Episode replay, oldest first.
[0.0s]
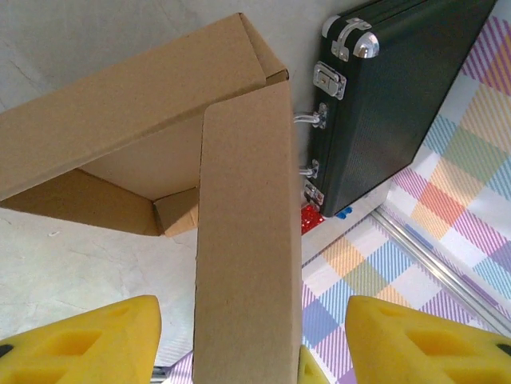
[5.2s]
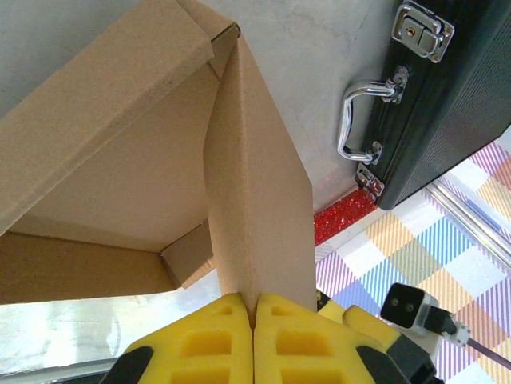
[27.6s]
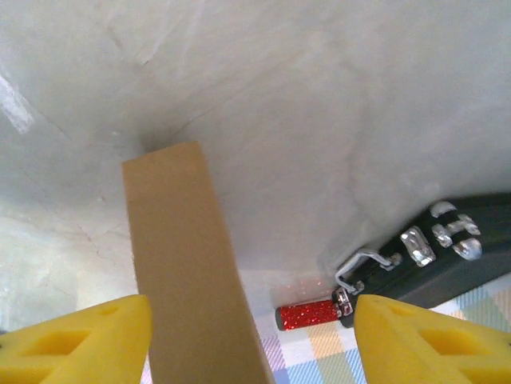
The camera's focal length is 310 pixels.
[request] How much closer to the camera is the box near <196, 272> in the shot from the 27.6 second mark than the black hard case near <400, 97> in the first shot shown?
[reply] 22.4cm
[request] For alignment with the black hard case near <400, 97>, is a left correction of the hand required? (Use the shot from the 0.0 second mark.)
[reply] nope
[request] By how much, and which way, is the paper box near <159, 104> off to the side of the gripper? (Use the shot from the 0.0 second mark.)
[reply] 3.9cm left
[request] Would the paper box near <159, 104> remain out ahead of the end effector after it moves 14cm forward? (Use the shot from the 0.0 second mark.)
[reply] nope
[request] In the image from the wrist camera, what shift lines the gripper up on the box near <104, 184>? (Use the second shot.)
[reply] 7.9cm left and 0.4cm up
